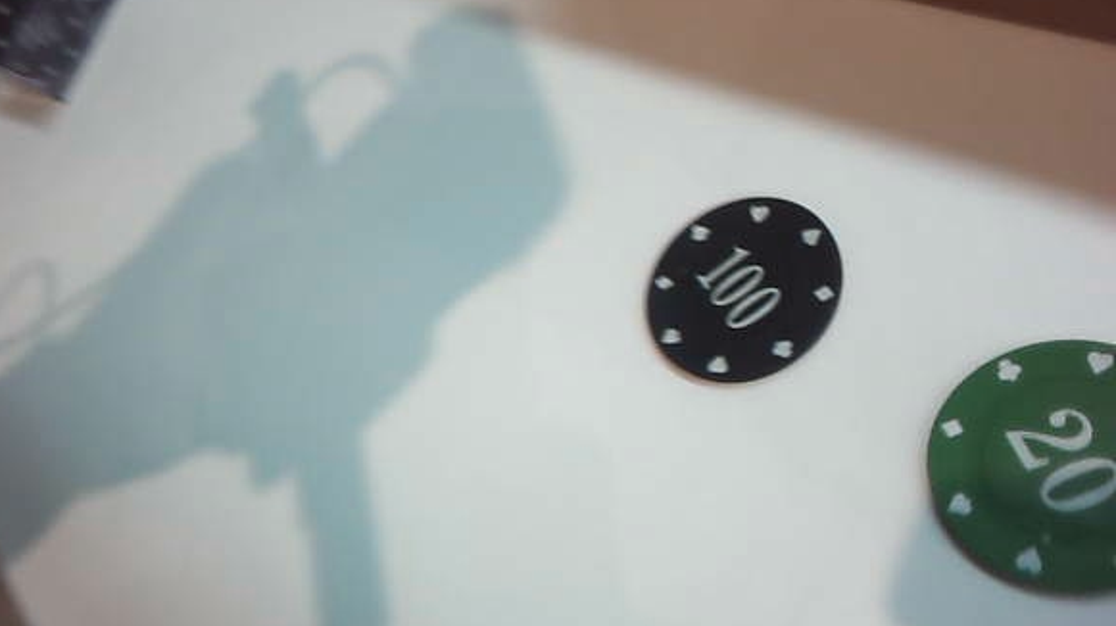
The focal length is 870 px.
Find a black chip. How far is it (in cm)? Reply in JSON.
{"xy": [746, 288], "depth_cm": 17.1}
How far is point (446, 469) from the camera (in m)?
0.199
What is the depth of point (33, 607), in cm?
27.0
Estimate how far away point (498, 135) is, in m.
0.224
